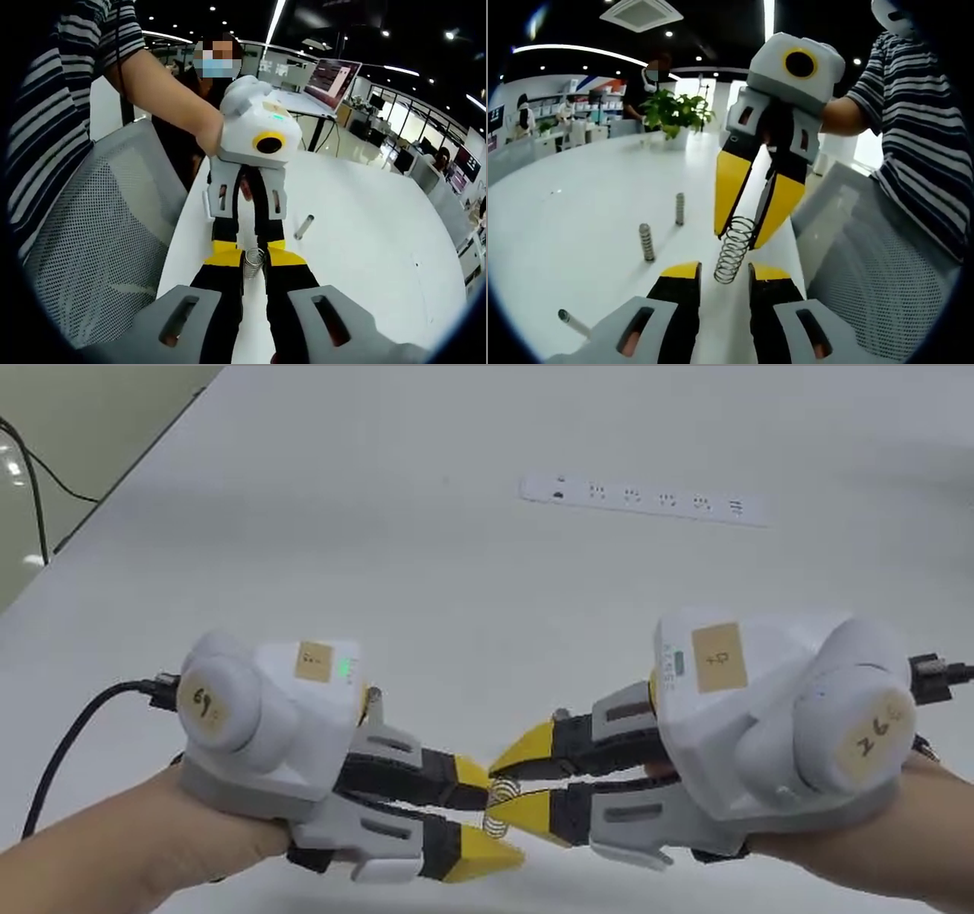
Which lies at the greater depth: the surface at [786, 67] or the surface at [830, 151]? Answer: The surface at [830, 151], by depth.
Can you tell how far the surface at [733, 204] is from the camera? Answer: Maybe 8.6 cm.
Compute the depth of the surface at [675, 114] in camera coordinates. Answer: That's 70.2 cm.
Ranking the surface at [619, 272] and the surface at [834, 264] by distance from the camera, which comes out farther? Answer: The surface at [834, 264] is further.
